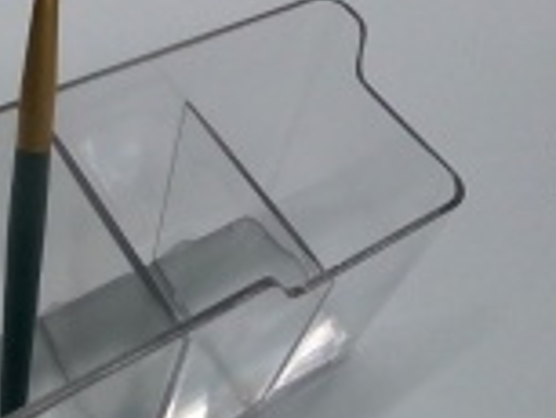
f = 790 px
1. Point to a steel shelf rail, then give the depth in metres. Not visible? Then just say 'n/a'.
n/a
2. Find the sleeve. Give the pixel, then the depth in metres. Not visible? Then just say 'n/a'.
n/a
3. Give the pixel coordinates of the smooth pencil. Not visible? Then just say 'n/a'.
(x=30, y=219)
